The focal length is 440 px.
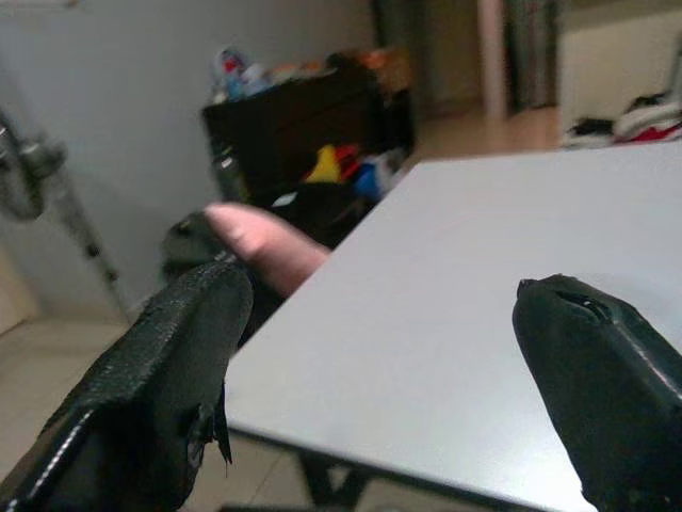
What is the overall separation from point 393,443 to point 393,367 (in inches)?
2.99

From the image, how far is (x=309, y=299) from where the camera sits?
498mm

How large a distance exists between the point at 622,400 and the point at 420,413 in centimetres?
26.7

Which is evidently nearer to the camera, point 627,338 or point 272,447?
point 627,338

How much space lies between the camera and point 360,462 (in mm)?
294

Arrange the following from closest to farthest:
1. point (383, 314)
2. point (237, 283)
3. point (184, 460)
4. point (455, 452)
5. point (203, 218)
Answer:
point (184, 460)
point (237, 283)
point (455, 452)
point (383, 314)
point (203, 218)

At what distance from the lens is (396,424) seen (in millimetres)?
314

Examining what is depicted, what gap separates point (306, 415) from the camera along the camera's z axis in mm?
341

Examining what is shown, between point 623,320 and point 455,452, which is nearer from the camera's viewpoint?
point 623,320

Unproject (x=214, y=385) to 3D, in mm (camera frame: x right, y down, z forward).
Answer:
(-24, 23, 78)

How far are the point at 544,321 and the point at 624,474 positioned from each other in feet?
0.10

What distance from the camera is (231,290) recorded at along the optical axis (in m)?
0.09

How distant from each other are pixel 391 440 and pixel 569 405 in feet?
0.81

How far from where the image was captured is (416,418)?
314 millimetres

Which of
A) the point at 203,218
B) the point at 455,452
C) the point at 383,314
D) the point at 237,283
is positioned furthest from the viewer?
the point at 203,218

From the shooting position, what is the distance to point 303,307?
0.48m

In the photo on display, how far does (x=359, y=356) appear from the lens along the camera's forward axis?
0.39 metres

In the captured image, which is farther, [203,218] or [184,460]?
[203,218]

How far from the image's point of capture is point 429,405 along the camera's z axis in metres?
0.32

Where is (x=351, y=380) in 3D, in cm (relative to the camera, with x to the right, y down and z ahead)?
(0.4, 10.5, 36.5)

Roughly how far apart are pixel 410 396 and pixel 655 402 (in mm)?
286

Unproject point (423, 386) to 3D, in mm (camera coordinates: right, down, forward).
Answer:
(61, 102, 339)
